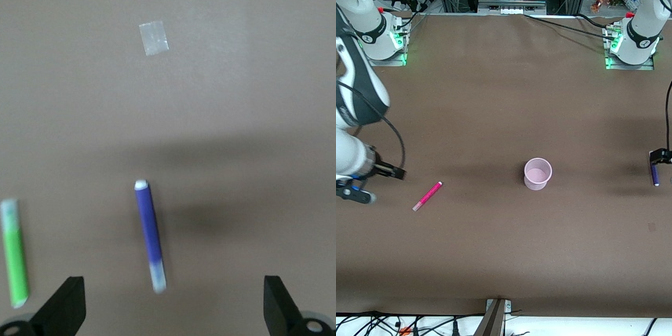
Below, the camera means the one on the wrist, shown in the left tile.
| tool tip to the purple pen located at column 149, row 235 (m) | 0.185 |
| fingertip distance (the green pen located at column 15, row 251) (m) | 0.278 |
